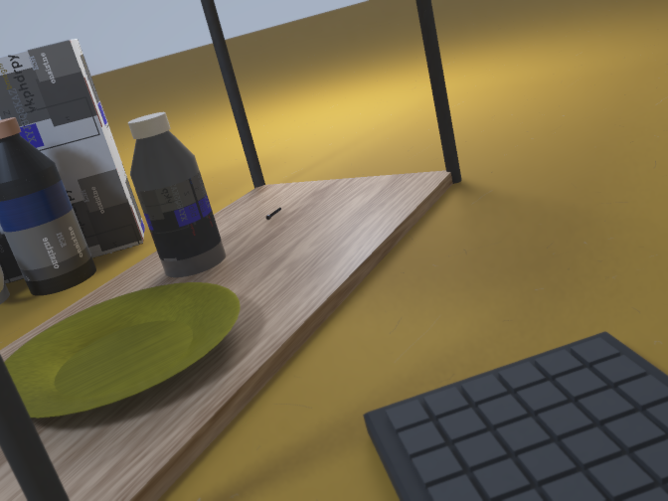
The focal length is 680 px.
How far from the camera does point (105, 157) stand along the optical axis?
678 millimetres

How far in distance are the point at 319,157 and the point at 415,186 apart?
276mm

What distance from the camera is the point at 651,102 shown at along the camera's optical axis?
2.495 ft

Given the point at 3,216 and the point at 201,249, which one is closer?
the point at 201,249

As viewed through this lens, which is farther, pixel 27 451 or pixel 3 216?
pixel 3 216

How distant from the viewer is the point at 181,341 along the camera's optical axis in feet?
1.429

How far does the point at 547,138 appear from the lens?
725mm

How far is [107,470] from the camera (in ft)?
1.085

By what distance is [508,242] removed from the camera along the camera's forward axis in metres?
0.500

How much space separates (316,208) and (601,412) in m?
0.404

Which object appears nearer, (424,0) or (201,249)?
(201,249)

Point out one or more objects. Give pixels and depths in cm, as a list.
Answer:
- box (45, 119): 65.5 cm
- bottle (173, 199): 53.3 cm
- plate (120, 347): 44.9 cm

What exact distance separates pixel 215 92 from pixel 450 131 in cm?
139.1

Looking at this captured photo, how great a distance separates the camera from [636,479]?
9.48 inches

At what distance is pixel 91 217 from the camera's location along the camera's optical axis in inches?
27.27

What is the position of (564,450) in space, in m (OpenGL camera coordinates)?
(0.091, -0.079, -0.267)

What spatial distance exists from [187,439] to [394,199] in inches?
13.25

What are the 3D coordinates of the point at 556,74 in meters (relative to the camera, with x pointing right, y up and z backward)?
(0.341, 0.271, -1.038)
